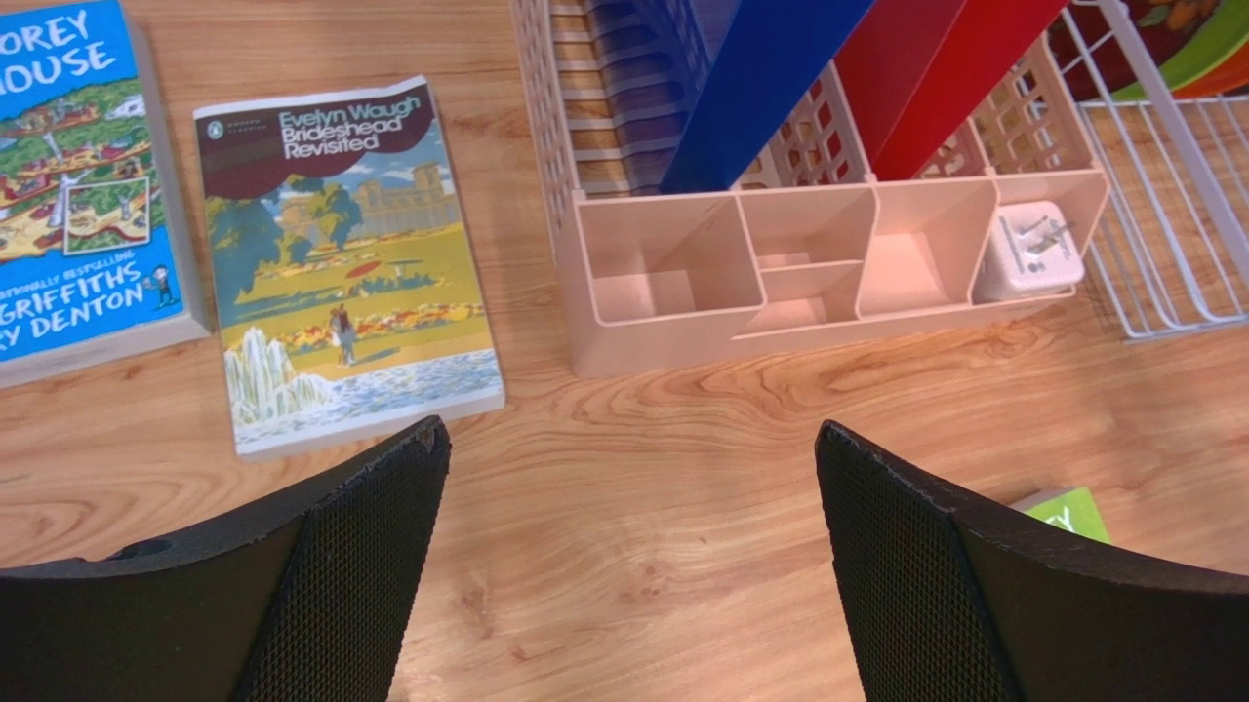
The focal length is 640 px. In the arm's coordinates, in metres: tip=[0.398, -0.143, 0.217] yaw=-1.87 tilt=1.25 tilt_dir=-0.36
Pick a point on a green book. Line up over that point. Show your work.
Green book: at (1065, 508)
Spot straight below the gripper: (560, 527)
Error right in the picture ≈ 0.291 m
Error up in the picture ≈ 0.017 m
Picture right, in the arm's axes = (cos(yaw), sin(yaw)) = (cos(-1.87), sin(-1.87)) = (-0.295, -0.956)
Picture up, in the arm's axes = (-sin(yaw), cos(yaw)) = (0.956, -0.295)
Move = error right * picture right + error up * picture up = 0.291 * (-0.295, -0.956) + 0.017 * (0.956, -0.295) = (-0.070, -0.283) m
Target = tip + move = (0.398, -0.143) + (-0.070, -0.283) = (0.328, -0.426) m
Length of the move = sqrt((-0.070)^2 + (-0.283)^2) = 0.292 m
Lined up before moving (within 0.02 m)? 0.292 >= 0.02, so no
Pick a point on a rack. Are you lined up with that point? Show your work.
Rack: at (839, 230)
Spot straight below the gripper: (560, 527)
Error right in the picture ≈ 0.147 m
Error up in the picture ≈ 0.165 m
Picture right, in the arm's axes = (cos(yaw), sin(yaw)) = (cos(-1.87), sin(-1.87)) = (-0.295, -0.956)
Picture up, in the arm's axes = (-sin(yaw), cos(yaw)) = (0.956, -0.295)
Move = error right * picture right + error up * picture up = 0.147 * (-0.295, -0.956) + 0.165 * (0.956, -0.295) = (0.114, -0.189) m
Target = tip + move = (0.398, -0.143) + (0.114, -0.189) = (0.512, -0.332) m
Length of the move = sqrt(0.114^2 + (-0.189)^2) = 0.221 m
Lined up (within 0.02 m)? 0.221 >= 0.02, so no
